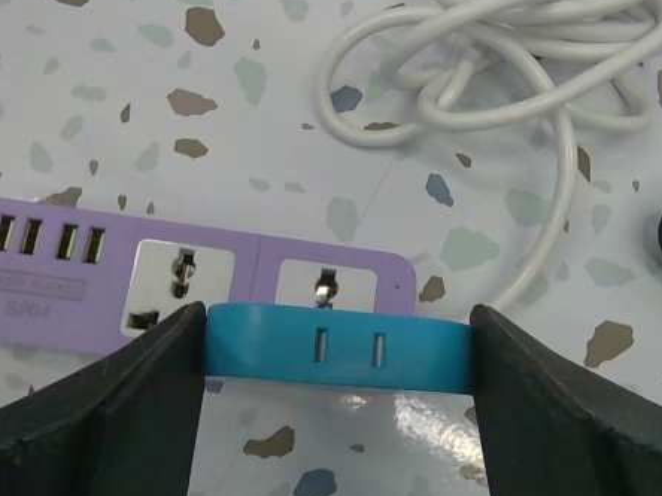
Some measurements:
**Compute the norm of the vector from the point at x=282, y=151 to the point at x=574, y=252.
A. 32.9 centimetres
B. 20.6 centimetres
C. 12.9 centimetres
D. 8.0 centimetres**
C. 12.9 centimetres

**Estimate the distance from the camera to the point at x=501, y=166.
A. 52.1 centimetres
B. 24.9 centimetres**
B. 24.9 centimetres

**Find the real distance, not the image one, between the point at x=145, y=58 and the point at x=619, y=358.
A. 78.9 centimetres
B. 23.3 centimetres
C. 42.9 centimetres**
B. 23.3 centimetres

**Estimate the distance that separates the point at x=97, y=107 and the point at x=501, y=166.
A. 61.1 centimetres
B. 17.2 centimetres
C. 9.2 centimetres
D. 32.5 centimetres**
B. 17.2 centimetres

